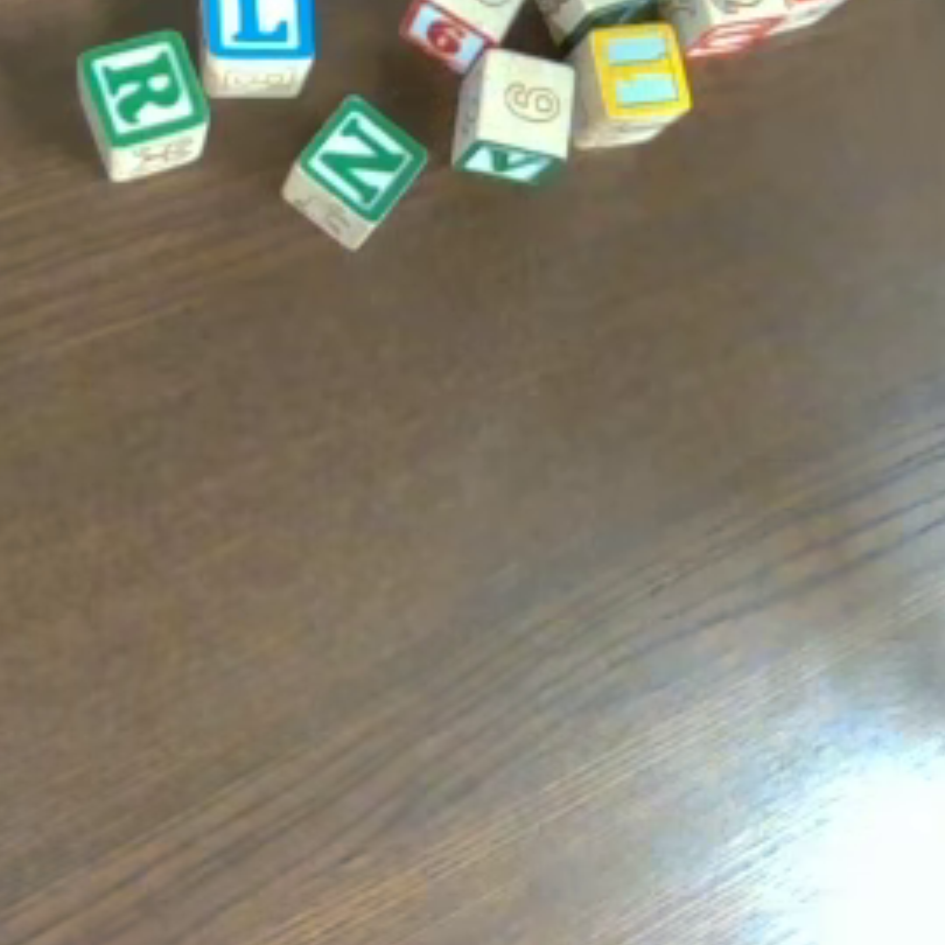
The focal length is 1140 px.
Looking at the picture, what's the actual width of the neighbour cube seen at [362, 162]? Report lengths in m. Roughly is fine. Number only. 0.03
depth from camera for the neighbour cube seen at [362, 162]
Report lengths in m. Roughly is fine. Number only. 0.33
